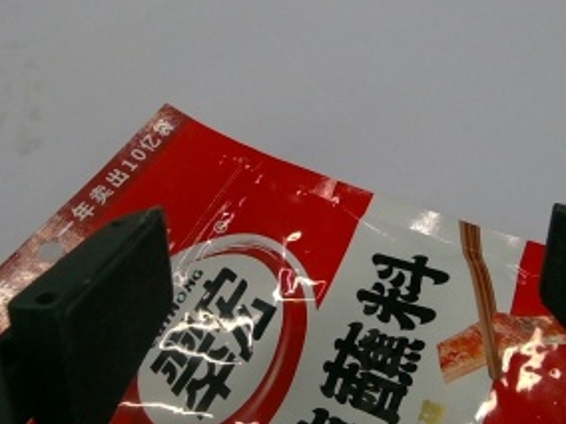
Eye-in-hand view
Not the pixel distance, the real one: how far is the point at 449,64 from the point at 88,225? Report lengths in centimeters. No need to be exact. 19
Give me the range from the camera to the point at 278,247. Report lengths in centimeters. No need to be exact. 16
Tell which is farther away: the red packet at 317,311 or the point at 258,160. point at 258,160
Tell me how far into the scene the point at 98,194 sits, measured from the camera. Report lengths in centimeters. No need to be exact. 17
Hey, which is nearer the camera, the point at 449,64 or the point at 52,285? point at 52,285
